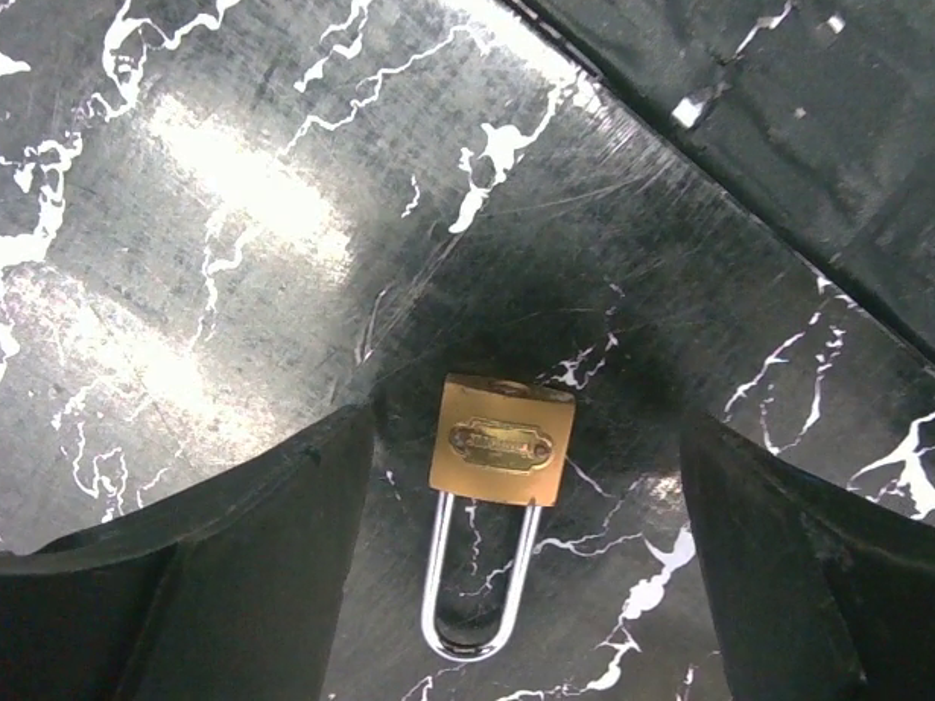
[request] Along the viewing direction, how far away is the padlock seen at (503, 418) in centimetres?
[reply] 15 cm
